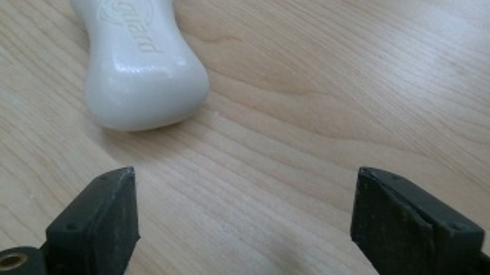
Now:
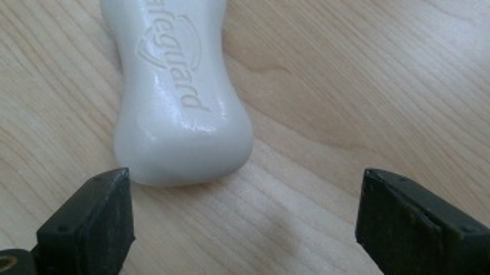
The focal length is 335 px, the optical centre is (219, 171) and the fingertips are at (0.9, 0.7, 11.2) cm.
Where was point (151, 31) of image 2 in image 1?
[109, 0]
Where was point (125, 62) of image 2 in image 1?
[89, 28]
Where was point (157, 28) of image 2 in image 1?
out of view
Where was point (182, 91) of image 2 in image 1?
[139, 41]
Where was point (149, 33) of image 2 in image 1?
[108, 2]
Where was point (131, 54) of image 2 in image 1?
[94, 20]
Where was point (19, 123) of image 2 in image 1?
[2, 102]
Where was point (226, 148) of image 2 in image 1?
[183, 85]
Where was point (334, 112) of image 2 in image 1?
[284, 67]
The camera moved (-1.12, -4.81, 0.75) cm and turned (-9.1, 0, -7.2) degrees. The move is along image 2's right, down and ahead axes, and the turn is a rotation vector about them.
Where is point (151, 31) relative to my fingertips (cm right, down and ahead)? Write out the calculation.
In image 1: (109, 0)
Lens distortion: small
With the camera's turn undone = (109, 0) rotated by (9.1, 0, 7.2) degrees = (126, -88)
Shift in y = -88 − 31 = -119 px
Pixels from centre = -88 − 171 = -259 px
Depth = (focal length × move down − pixels from centre × move ahead) / shift = (335 × (-4.81) − (-259) × 0.75) / (-119) = (-1611.35 − (-194.25)) / (-119) = -1417.1 / (-119) = 11.9 cm
Right of the camera = (x − centre x) × depth / focal length = (151 − 219) × 11.9 / 335 = -2.4 cm
Down from the camera = (y − centre y) × depth / focal length = (31 − 171) × 11.9 / 335 = -5.0 cm
From the fingertips = (right, down, depth) − fingertips = (-2.4, -5.0, 11.9) − (0.9, 0.7, 11.2) = (-3.3, -5.7, 0.7) cm
If I closed now, would that point be between the fingertips? no
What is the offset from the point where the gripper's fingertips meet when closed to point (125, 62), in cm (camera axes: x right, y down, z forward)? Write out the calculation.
In image 1: (89, 28)
Lens distortion: small
With the camera's turn undone = (89, 28) rotated by (9.1, 0, 7.2) degrees = (101, -57)
Shift in y = -57 − 62 = -119 px
Pixels from centre = -57 − 171 = -228 px
Depth = (focal length × move down − pixels from centre × move ahead) / shift = (335 × (-4.81) − (-228) × 0.75) / (-119) = (-1611.35 − (-171)) / (-119) = -1440.35 / (-119) = 12.1 cm
Right of the camera = (x − centre x) × depth / focal length = (125 − 219) × 12.1 / 335 = -3.4 cm
Down from the camera = (y − centre y) × depth / focal length = (62 − 171) × 12.1 / 335 = -3.9 cm
From the fingertips = (right, down, depth) − fingertips = (-3.4, -3.9, 12.1) − (0.9, 0.7, 11.2) = (-4.3, -4.6, 0.9) cm
If I closed now, would that point be between the fingertips? no
